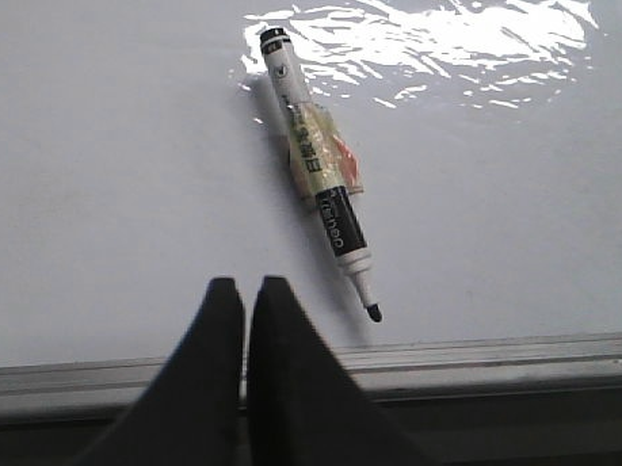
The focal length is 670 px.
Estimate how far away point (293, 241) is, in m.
0.30
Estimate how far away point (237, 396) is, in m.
0.08
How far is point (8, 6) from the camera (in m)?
0.34
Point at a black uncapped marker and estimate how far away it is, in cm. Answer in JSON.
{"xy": [317, 170], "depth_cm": 28.8}
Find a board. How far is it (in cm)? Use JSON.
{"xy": [18, 109], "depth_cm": 31.9}
